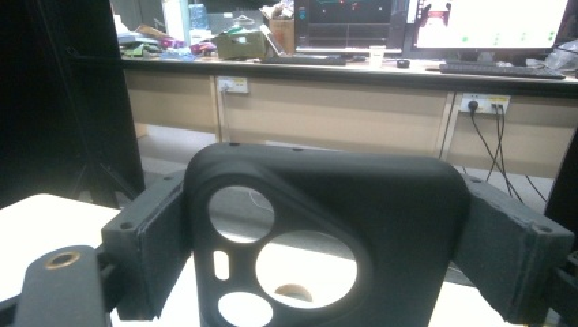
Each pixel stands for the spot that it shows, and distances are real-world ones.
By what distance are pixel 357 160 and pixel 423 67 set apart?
1.507 m

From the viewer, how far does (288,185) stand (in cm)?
7.9

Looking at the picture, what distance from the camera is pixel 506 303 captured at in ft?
0.231

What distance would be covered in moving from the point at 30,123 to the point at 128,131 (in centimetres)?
37.5

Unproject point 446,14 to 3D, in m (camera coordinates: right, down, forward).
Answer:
(0.785, -0.747, 1.468)

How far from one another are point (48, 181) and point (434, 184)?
67.10 inches

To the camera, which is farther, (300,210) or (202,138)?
(202,138)

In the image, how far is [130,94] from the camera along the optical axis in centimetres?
182.6

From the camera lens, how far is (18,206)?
51.9 centimetres

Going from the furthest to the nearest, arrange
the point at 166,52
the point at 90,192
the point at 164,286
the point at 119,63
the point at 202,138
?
the point at 202,138 > the point at 166,52 > the point at 90,192 > the point at 119,63 > the point at 164,286

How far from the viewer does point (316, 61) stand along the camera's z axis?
153.9 cm

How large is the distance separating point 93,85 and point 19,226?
104.4cm

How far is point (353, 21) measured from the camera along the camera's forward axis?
5.234 ft

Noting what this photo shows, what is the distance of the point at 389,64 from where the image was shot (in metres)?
1.433

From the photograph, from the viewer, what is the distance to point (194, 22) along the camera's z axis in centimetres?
479.1

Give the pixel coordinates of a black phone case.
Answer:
(327,239)

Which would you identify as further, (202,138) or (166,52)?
(202,138)

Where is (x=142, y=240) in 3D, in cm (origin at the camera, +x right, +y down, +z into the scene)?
(-3.3, 1.7, 6.6)
